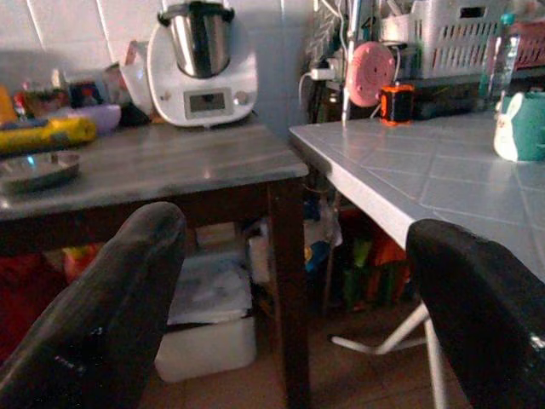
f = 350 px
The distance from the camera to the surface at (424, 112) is 32.3in.
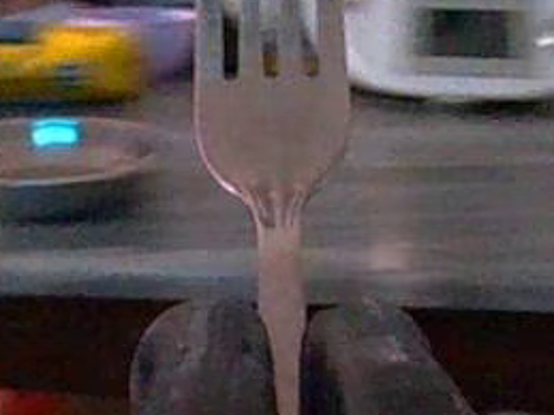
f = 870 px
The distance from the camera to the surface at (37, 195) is 18.6in.
